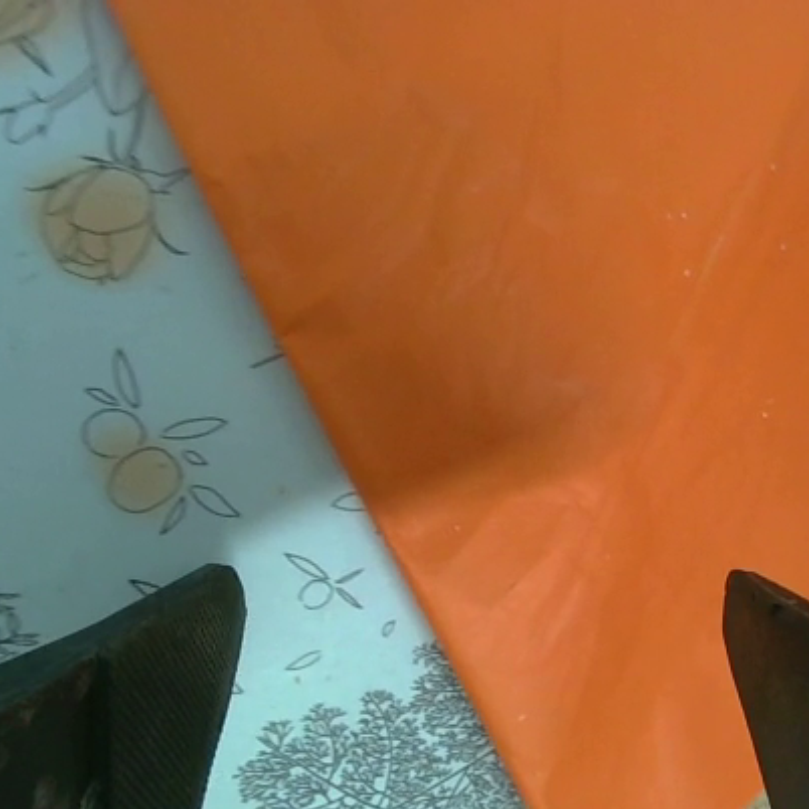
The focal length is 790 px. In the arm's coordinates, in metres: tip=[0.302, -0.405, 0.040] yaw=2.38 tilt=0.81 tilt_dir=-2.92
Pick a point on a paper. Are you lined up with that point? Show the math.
Paper: at (683, 302)
Spot straight below the gripper: (422, 548)
Gap right in the picture ≈ 0.068 m
Gap up in the picture ≈ 0.051 m
Picture right, in the arm's axes = (cos(yaw), sin(yaw)) = (cos(2.38), sin(2.38)) = (-0.724, 0.690)
Picture up, in the arm's axes = (-sin(yaw), cos(yaw)) = (-0.690, -0.724)
Move = gap right × picture right + gap up × picture up = 0.068 × (-0.724, 0.690) + 0.051 × (-0.690, -0.724) = (-0.084, 0.010) m
Goal = tip + move = (0.302, -0.405) + (-0.084, 0.010) = (0.218, -0.395) m
Length of the move = √((-0.084)² + 0.010²) = 0.085 m
Lined up (within 0.02 m)? 0.085 ≥ 0.02, so no
